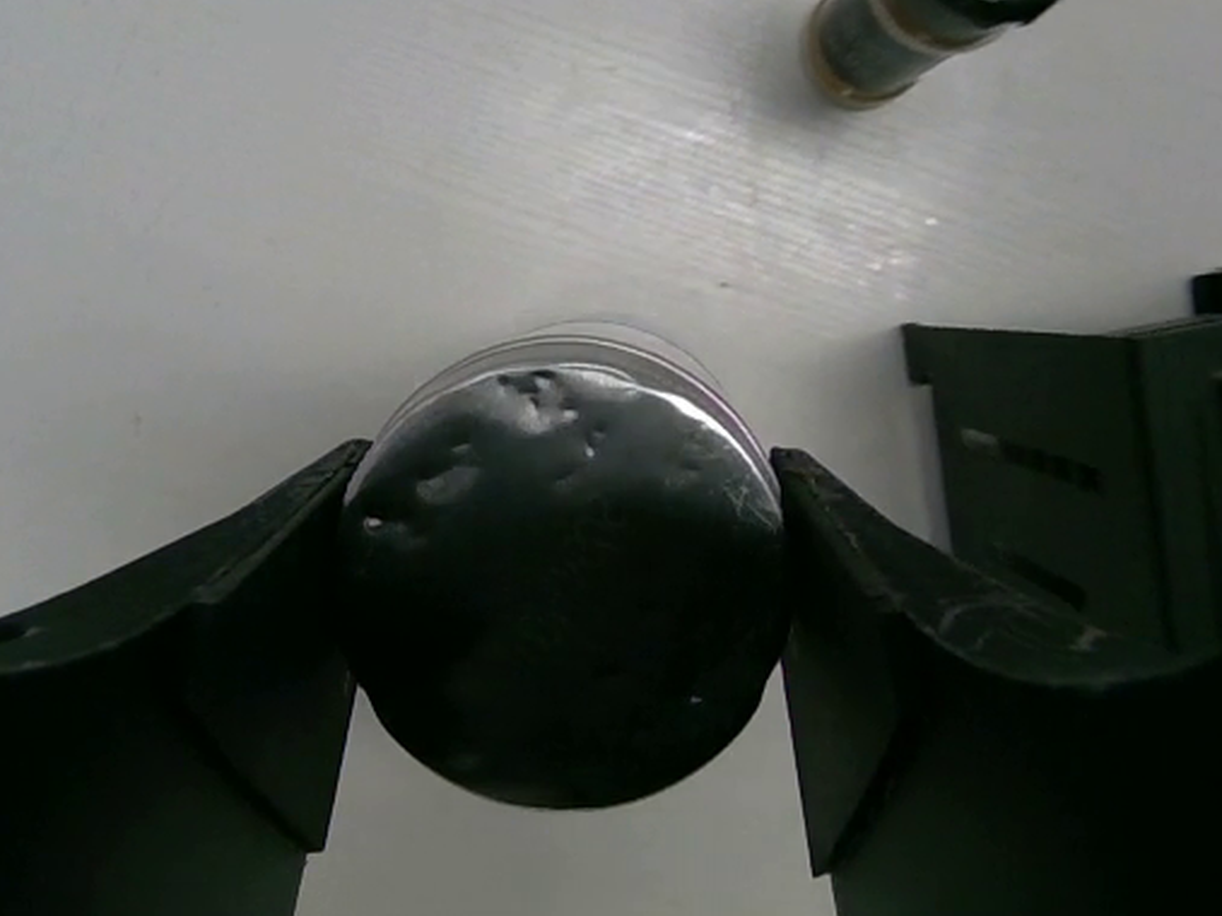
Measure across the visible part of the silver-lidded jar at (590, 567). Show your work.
Real span ≈ 5.5 cm
Endpoints: (338, 567), (784, 567)
Span in pixels = 784 − 338 = 446 px
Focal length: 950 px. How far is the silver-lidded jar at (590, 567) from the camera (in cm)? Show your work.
Depth = focal length × real span / span in pixels = 950 × 5.5 / 446 = 11.7 cm
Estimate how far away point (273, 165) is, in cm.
30.2
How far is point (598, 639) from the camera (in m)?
0.115
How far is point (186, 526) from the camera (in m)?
0.307
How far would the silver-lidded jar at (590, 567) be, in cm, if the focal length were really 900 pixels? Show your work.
Depth = focal length × real span / span in pixels = 900 × 5.5 / 446 = 11.1 cm
